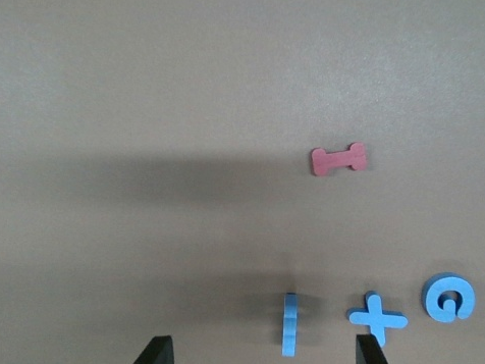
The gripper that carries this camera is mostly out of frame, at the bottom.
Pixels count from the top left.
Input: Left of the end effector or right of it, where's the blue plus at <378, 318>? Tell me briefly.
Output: Looks like right.
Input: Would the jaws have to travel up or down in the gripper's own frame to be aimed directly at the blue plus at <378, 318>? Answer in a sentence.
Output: It's down.
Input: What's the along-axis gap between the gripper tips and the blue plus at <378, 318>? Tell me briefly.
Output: Around 3.4 in to go.
